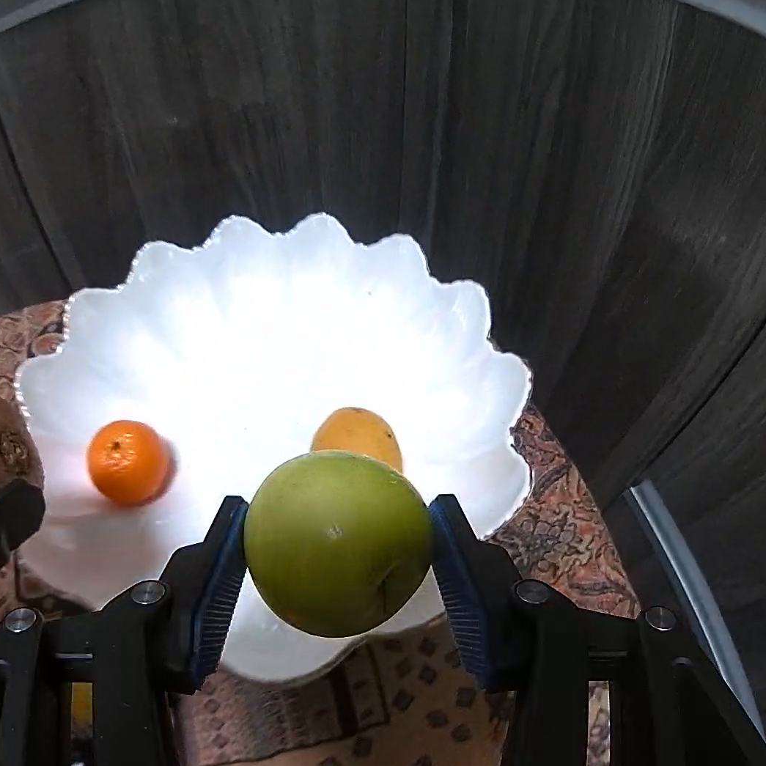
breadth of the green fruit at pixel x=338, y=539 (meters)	0.044
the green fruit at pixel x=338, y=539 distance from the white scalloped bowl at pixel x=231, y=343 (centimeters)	23.4
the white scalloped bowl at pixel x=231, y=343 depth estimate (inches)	12.0
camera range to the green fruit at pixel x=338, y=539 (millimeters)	92
